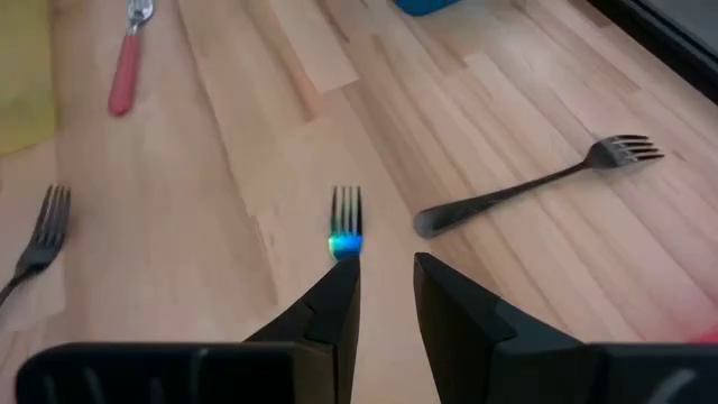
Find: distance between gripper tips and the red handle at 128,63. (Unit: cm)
about 37.5 cm

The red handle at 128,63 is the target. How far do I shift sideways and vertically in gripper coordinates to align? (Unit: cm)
left: 23.6 cm and up: 6.0 cm

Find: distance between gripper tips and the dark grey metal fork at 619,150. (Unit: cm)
about 25.4 cm

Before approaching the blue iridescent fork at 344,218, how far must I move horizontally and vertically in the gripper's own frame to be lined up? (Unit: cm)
left: 1.9 cm and down: 4.9 cm

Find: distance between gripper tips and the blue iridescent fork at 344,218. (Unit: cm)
about 16.3 cm

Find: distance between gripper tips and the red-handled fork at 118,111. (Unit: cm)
about 33.4 cm

